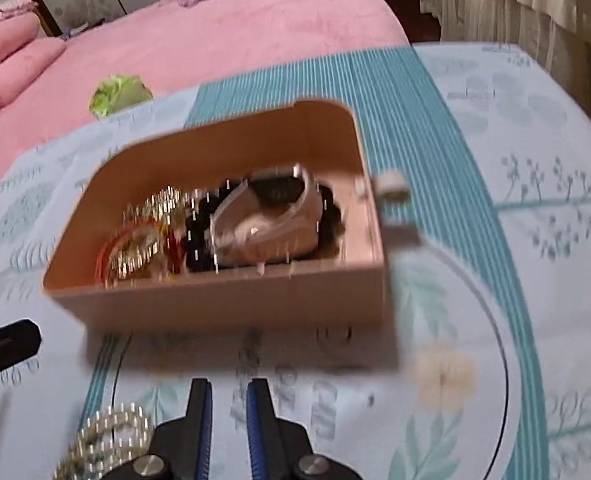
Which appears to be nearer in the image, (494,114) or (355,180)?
(355,180)

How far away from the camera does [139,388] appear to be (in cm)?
17.5

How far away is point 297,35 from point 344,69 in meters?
0.492

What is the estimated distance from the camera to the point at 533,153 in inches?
9.01

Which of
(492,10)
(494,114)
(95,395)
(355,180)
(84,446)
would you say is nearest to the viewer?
(84,446)

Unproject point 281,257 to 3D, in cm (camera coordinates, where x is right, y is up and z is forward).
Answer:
(-0.6, -0.8, 18.3)

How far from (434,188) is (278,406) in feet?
0.504

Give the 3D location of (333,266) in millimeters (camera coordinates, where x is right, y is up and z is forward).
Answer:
(14, -9, 142)

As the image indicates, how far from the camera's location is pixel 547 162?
0.725 feet

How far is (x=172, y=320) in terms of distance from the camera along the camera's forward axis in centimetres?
18.0

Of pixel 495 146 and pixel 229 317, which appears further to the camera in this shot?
pixel 495 146

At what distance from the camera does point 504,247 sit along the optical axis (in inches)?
7.38

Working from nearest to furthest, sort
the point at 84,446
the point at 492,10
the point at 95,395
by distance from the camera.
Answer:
the point at 84,446 → the point at 95,395 → the point at 492,10

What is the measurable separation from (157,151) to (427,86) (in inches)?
8.96

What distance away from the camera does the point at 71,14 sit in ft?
7.283

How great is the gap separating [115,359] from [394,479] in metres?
0.157

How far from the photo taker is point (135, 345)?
19.3 cm

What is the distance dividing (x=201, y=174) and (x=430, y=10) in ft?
7.596

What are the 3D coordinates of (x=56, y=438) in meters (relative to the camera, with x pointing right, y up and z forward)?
(-0.128, -0.107, 0.160)

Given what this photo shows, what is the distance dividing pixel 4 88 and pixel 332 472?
189.9 cm

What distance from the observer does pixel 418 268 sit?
0.191 m

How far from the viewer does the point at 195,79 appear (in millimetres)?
721

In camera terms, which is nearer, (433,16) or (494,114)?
(494,114)
